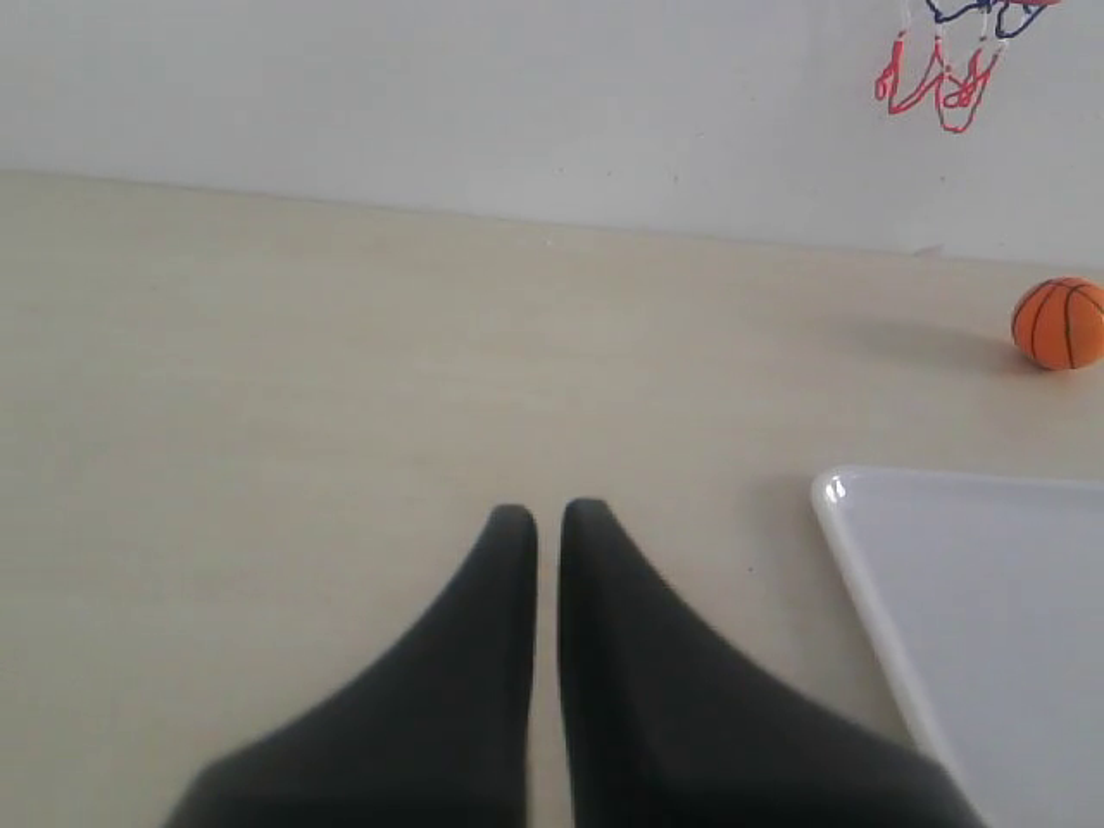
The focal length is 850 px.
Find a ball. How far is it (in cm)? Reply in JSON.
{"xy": [1056, 321], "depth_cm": 53.5}
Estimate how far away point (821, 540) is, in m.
0.403
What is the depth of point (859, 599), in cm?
36.7
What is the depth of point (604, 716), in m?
0.069
